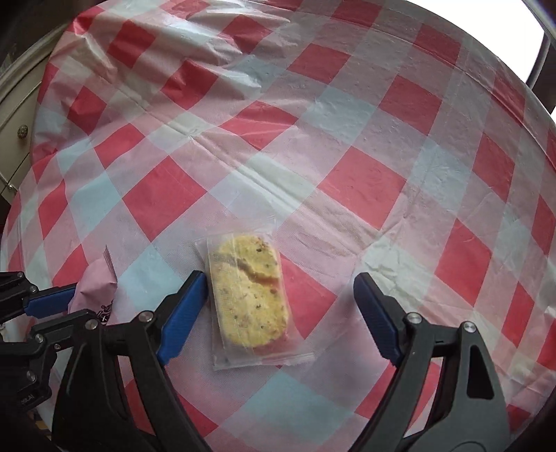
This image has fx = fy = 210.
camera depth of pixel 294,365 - 0.096 m
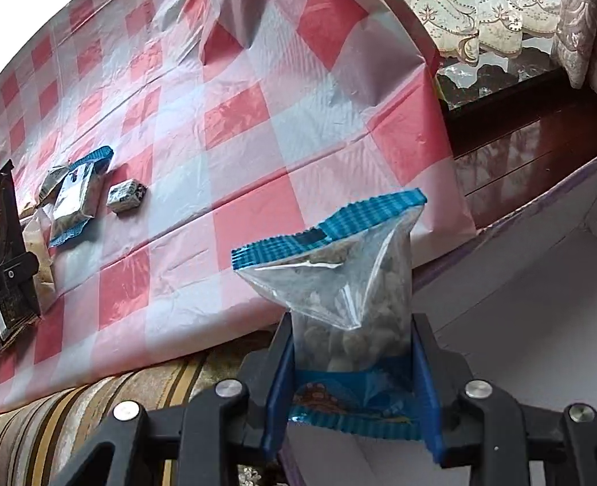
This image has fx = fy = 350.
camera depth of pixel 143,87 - 0.375 m
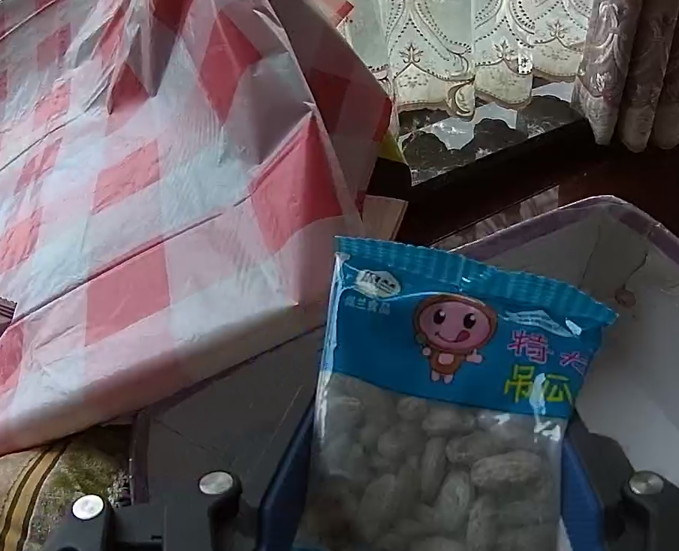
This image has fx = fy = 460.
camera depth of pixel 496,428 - 0.101 m
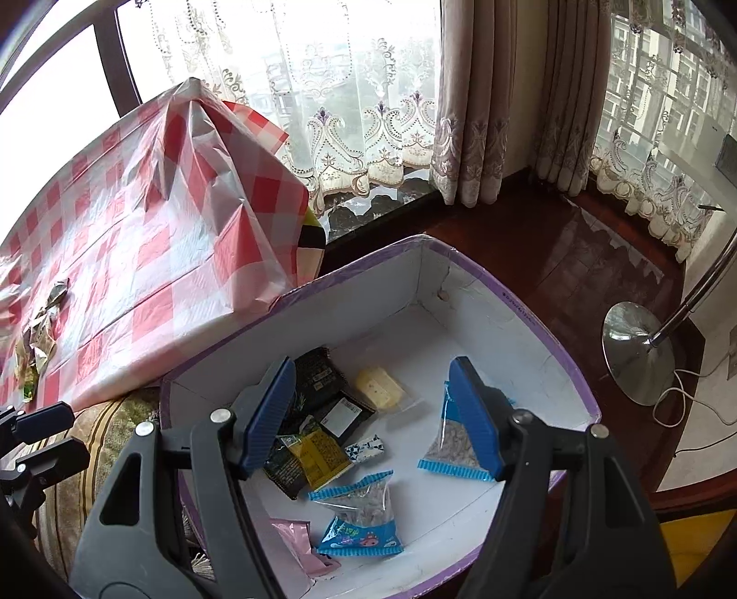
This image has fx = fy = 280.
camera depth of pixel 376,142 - 0.925 m
